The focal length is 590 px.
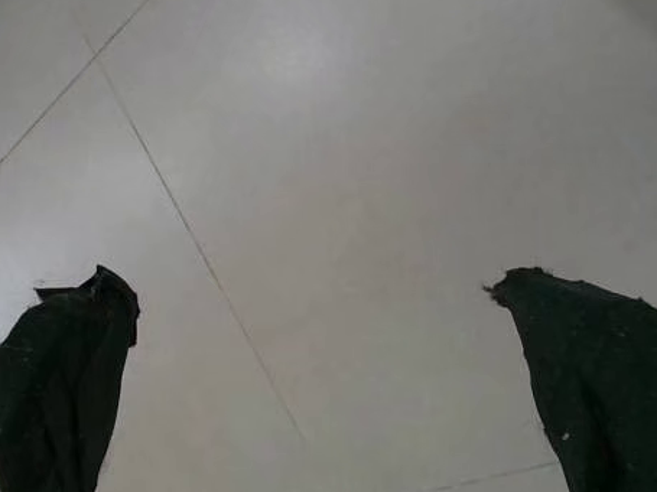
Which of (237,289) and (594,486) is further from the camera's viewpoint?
(237,289)

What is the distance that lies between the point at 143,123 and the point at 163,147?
4.1 centimetres

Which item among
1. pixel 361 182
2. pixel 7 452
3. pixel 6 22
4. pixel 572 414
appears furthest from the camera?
pixel 6 22

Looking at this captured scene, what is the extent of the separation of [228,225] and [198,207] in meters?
0.04

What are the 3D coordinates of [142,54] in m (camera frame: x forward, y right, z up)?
(0.627, -0.205, 0.213)

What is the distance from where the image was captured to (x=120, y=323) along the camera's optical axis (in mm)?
94

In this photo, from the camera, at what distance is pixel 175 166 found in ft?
2.08

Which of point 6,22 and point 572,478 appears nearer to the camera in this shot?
point 572,478

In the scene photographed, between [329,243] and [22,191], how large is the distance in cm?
47.6

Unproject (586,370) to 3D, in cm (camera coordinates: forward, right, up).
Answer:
(8.3, 3.5, -1.7)

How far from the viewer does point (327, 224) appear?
566mm

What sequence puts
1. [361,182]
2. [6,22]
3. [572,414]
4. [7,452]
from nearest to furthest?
[7,452] < [572,414] < [361,182] < [6,22]

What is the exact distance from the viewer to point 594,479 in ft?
0.27

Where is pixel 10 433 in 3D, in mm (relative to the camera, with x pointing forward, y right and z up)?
(60, -34, -20)

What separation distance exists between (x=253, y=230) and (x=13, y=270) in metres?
0.43

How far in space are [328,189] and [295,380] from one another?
0.21 m

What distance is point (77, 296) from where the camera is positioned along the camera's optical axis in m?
0.09

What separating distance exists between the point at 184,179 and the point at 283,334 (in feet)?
0.65

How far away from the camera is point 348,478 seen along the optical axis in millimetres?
614

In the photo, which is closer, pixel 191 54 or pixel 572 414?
pixel 572 414

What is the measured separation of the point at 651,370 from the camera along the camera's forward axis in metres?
0.07

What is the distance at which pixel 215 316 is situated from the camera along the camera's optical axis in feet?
2.13

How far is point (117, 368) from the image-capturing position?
95mm
